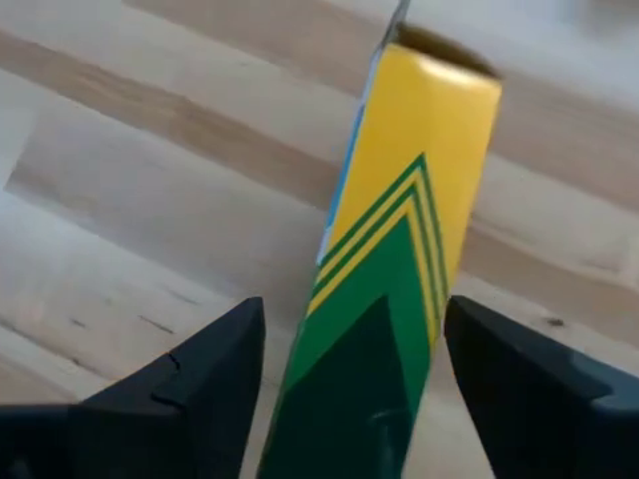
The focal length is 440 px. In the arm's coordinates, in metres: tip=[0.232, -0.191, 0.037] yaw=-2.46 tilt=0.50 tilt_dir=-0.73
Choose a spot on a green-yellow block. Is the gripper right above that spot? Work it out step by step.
Green-yellow block: at (385, 226)
Going straight down, the gripper lands at: (360, 315)
Error right in the image ≈ 0.005 m
Error up in the image ≈ 0.019 m
Image right, in the arm's axes = (cos(yaw), sin(yaw)) = (cos(-2.46), sin(-2.46)) = (-0.777, -0.630)
Image up, in the arm's axes = (-sin(yaw), cos(yaw)) = (0.630, -0.777)
Move = error right · image right + error up · image up = 0.005 · (-0.777, -0.630) + 0.019 · (0.630, -0.777) = (0.008, -0.018) m
Target = tip + move = (0.232, -0.191) + (0.008, -0.018) = (0.240, -0.209) m
Distance to move = √(0.008² + (-0.018)²) = 0.01970 m
Lined up (within 0.02 m)? 0.01970 < 0.02, so yes
